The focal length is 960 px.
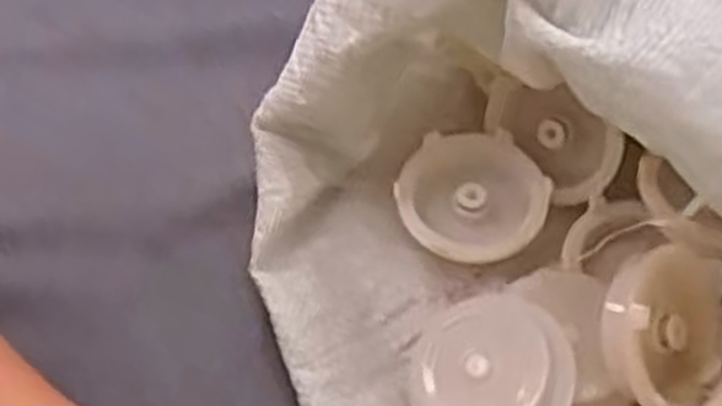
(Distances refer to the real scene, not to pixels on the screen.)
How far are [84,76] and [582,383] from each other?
0.861 ft

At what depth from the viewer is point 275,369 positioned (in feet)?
1.193

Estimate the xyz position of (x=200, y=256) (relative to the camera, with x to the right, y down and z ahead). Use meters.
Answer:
(-0.066, 0.022, 0.393)

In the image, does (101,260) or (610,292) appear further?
(101,260)

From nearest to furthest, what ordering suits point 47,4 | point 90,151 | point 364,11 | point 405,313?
1. point 364,11
2. point 405,313
3. point 90,151
4. point 47,4

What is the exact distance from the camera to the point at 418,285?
0.374 metres

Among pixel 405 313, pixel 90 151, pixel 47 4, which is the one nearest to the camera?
pixel 405 313

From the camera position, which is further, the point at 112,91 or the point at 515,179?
the point at 112,91

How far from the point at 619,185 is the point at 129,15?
0.808 ft

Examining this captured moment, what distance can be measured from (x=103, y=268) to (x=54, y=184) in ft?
0.155

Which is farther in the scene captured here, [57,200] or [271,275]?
[57,200]

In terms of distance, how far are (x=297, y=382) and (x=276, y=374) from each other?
2.0 cm

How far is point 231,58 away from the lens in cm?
44.5

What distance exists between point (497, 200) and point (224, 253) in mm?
113

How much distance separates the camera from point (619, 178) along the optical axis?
1.229ft

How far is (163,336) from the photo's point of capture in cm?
37.7

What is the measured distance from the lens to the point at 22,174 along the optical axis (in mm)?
408

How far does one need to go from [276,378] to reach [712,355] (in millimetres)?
153

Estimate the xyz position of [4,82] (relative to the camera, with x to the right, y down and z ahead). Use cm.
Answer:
(-16.7, -5.6, 44.4)

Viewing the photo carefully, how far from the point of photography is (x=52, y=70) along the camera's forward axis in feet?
1.464

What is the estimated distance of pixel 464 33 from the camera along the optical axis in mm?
358

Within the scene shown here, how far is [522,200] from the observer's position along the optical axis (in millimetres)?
388

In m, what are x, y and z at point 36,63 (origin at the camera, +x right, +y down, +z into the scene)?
(-0.154, -0.066, 0.449)
